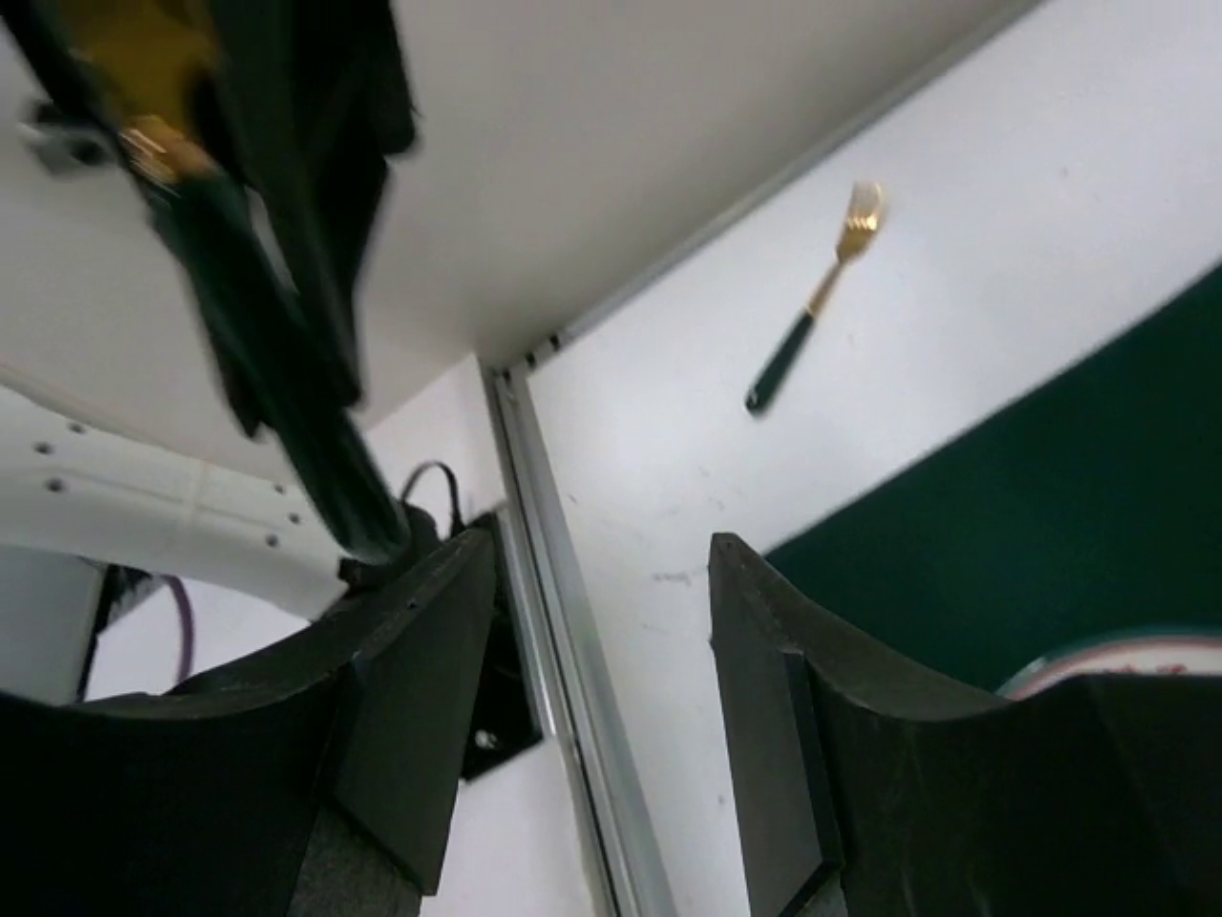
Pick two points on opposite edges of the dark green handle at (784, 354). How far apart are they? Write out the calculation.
Actual span ≈ 8.5 cm
Edges: (750, 412), (809, 313)
Apparent span = √((809 − 750)² + (412 − 313)²) = 115 px
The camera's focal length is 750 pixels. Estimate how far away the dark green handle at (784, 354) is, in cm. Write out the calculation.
Distance = focal length × actual span / apparent span = 750 × 8.5 / 115 = 55.4 cm
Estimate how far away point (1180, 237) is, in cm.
41.9
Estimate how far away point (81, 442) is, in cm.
35.9
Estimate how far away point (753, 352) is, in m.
0.553
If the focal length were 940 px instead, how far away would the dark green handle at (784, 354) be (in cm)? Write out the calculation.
Distance = focal length × actual span / apparent span = 940 × 8.5 / 115 = 69.5 cm
